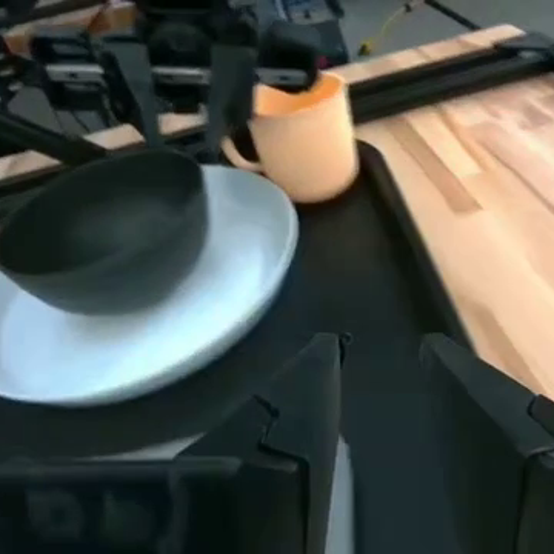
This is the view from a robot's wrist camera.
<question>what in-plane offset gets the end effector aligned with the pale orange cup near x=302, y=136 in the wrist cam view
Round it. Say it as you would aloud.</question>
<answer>Four centimetres left, two centimetres up</answer>
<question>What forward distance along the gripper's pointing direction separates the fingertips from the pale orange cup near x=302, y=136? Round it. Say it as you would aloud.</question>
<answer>Thirty-one centimetres</answer>
